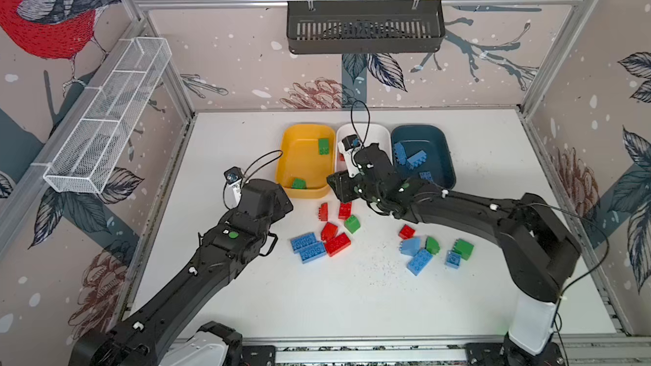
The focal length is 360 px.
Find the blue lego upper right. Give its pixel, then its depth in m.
(401, 153), 1.072 m
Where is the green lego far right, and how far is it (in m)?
(459, 245), 0.895 m
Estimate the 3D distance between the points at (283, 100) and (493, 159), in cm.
71.8
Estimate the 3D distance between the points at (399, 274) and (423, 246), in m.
0.105
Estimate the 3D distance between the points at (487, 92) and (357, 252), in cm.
72.5
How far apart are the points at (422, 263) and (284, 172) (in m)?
0.457
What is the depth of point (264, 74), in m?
1.171
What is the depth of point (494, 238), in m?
0.523
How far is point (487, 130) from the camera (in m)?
1.182
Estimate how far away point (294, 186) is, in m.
1.001
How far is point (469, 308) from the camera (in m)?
0.823
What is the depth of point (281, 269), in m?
0.882
